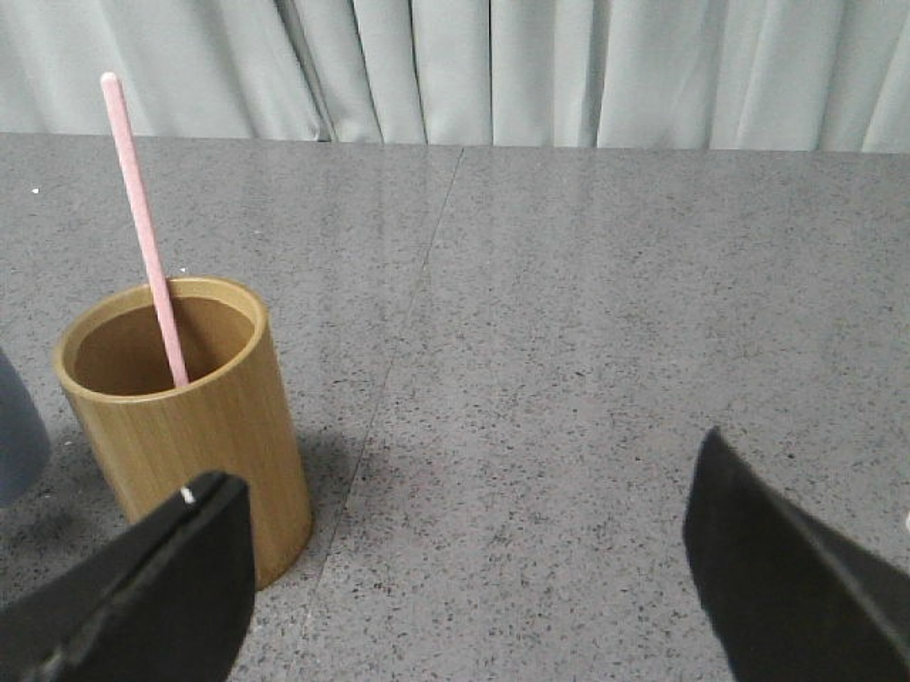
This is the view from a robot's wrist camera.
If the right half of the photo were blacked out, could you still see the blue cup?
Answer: Yes
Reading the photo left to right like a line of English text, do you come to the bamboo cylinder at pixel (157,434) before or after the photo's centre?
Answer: Before
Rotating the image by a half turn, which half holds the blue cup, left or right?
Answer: Right
